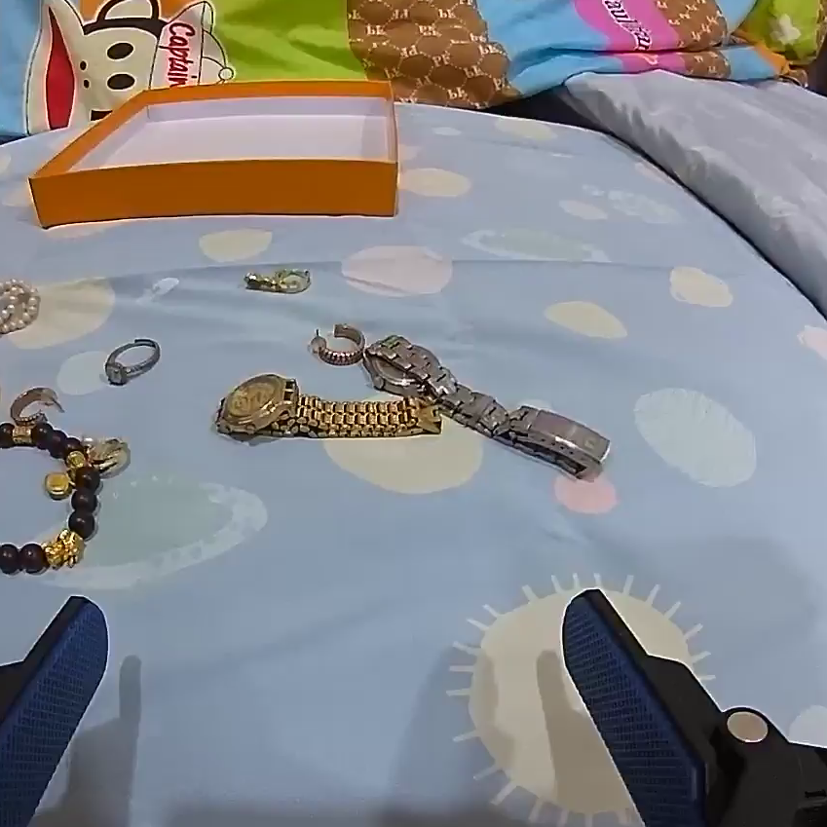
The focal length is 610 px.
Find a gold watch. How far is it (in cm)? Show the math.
Position in the image: (271, 403)
Edge pixels: (219, 407), (433, 404)
Span in pixels = √((433 - 219)² + (407 - 404)²) = 214 px
Physical span ≈ 6.9 cm
Depth = focal length × physical span / span in pixels = 610 × 6.9 / 214 = 19.7 cm
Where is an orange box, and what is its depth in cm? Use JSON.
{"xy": [309, 169], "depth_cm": 28.4}
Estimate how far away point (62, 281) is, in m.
0.262
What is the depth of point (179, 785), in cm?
11.5
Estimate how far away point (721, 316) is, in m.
0.241
